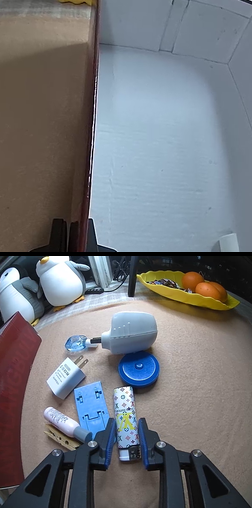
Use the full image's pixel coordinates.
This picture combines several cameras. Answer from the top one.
1. What's the depth of the white-lined box seen at x=167, y=148 in this frame? Measure in millimeters. Tell me briefly.
Close to 237 mm.
2. Work out how far the spot at pixel x=100, y=159 is from the camera's viewpoint. Measure in millimeters. Tell me briefly.
Around 216 mm.
3. Is the spot at pixel x=47, y=130 further back in the scene than the spot at pixel x=24, y=27? (yes/no)
No.
4. Can you tell me whether the spot at pixel x=43, y=121 or the spot at pixel x=132, y=83 is closer to the camera? Tell me briefly.
the spot at pixel x=43, y=121
